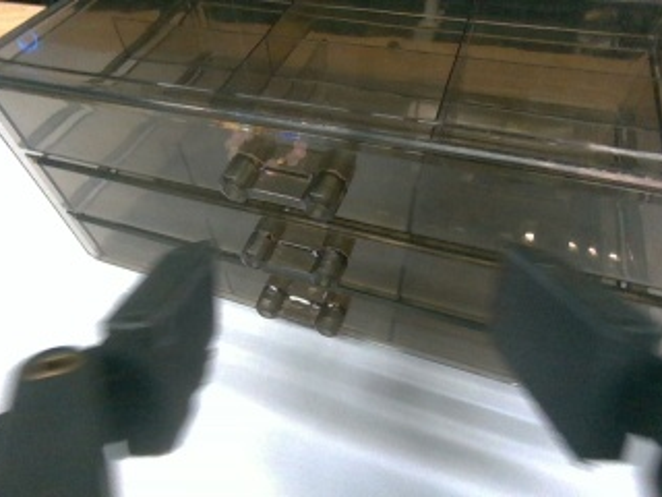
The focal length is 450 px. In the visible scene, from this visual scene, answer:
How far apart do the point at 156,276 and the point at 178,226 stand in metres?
0.094

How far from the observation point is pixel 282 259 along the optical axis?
153 millimetres

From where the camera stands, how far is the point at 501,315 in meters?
0.095

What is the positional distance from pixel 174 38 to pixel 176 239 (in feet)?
0.384

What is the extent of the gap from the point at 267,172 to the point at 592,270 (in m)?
0.085

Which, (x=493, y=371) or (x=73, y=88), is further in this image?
(x=493, y=371)

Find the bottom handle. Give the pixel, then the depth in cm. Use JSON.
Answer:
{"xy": [303, 305], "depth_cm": 17.8}

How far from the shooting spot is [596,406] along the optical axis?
7.0 centimetres

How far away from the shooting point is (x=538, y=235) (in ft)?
0.317

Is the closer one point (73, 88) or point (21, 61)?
point (73, 88)

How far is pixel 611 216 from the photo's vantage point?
106mm

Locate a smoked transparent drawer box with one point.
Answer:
(369, 197)

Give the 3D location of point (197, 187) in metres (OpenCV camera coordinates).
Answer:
(-0.045, -0.020, 0.148)

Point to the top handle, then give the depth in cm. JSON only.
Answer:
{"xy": [288, 181], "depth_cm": 12.9}

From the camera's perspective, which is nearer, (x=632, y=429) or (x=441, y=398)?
(x=632, y=429)

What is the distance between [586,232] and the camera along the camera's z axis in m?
0.110

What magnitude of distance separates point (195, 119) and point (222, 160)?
0.050ft

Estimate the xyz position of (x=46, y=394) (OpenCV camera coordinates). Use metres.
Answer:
(-0.037, 0.019, 0.057)

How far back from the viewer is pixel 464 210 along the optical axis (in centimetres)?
11.8

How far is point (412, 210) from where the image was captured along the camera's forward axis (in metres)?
0.124
